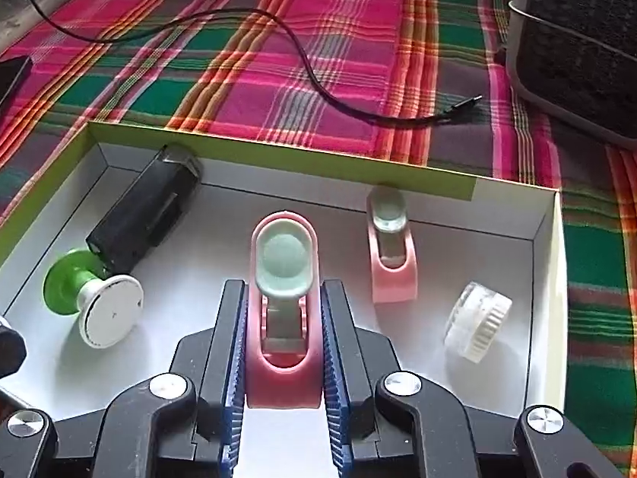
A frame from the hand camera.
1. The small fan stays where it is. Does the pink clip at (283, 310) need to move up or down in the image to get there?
up
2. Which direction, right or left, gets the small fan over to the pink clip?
left
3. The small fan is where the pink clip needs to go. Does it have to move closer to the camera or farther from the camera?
farther
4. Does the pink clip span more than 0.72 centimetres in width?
yes
